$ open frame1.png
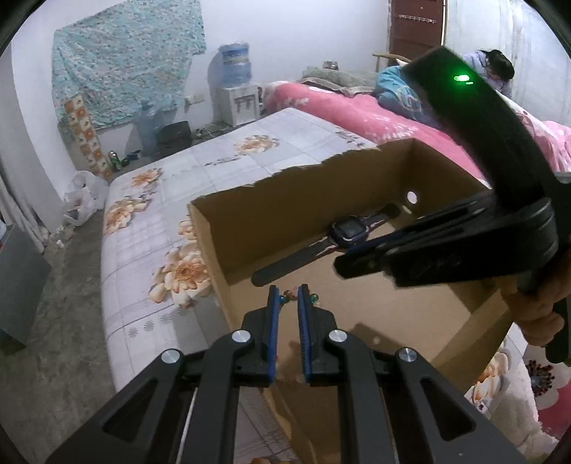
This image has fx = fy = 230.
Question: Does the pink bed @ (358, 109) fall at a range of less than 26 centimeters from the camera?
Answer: No

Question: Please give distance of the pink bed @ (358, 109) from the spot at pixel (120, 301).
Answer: Roughly 68.3 centimeters.

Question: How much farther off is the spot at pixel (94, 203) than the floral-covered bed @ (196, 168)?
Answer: Around 64.7 centimeters, I think.

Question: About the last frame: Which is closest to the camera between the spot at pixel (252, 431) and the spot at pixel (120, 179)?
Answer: That's the spot at pixel (252, 431).

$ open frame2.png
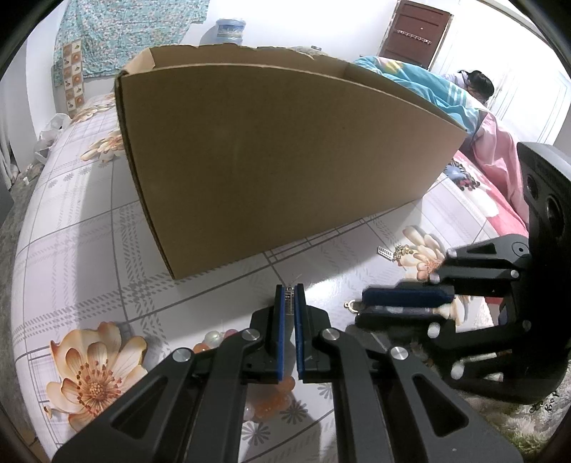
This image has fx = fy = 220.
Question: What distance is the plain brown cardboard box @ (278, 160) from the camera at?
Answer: It's roughly 8.5 centimeters from the lens.

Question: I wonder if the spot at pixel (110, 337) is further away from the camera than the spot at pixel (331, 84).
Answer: Yes

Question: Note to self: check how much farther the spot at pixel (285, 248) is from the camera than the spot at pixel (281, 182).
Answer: Close to 5.5 centimeters.

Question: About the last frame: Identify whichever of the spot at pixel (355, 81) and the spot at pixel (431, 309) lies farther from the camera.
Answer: That's the spot at pixel (355, 81).

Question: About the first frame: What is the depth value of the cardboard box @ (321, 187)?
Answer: Somewhere near 24.1 centimeters.

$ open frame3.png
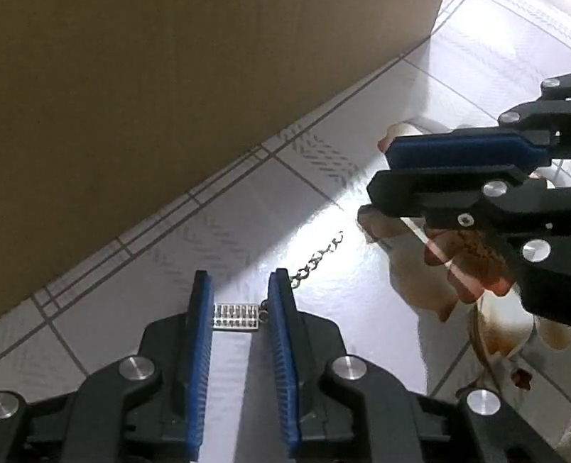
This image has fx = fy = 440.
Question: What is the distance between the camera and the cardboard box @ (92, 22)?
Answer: Looks like 7.1 centimeters.

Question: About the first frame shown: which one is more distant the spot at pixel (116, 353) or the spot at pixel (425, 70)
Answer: That's the spot at pixel (116, 353).

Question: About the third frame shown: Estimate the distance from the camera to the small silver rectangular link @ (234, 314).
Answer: Close to 12.8 centimeters.

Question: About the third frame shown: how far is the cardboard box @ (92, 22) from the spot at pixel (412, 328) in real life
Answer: Roughly 12.1 centimeters in a straight line.

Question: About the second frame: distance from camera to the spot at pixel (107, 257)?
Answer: 11.3 centimeters.

